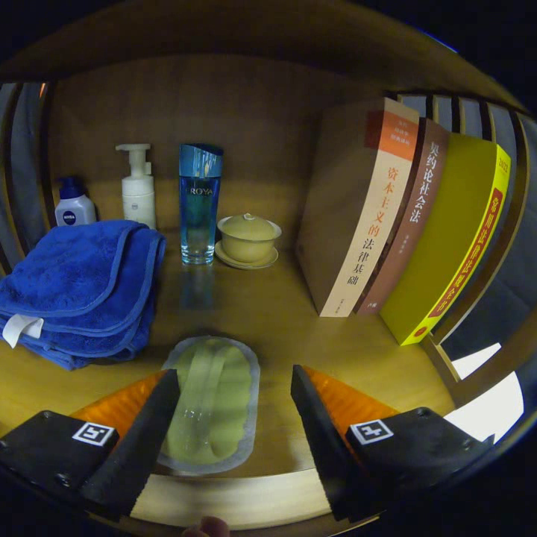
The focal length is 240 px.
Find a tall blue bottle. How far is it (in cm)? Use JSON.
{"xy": [201, 157], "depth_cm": 24.5}
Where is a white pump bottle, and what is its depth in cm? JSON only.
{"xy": [139, 181], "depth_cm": 27.9}
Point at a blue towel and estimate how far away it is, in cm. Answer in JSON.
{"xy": [79, 284], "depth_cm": 17.6}
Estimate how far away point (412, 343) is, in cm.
22.9
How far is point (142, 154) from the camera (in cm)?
26.1
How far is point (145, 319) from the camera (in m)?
0.209
